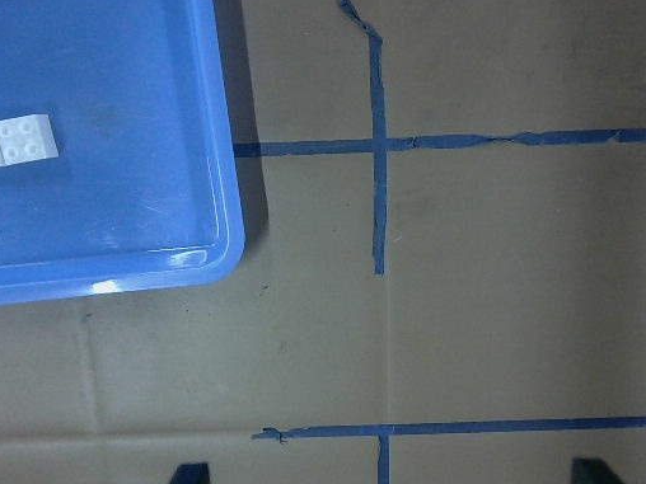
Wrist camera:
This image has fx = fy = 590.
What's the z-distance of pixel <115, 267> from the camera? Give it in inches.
18.6 in
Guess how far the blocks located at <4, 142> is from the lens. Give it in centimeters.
44.4 cm
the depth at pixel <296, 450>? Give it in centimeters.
50.7 cm
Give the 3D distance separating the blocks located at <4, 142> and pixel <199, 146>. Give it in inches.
5.5 in
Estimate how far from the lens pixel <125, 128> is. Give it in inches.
18.0 in
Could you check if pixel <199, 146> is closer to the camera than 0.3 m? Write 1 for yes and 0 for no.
0
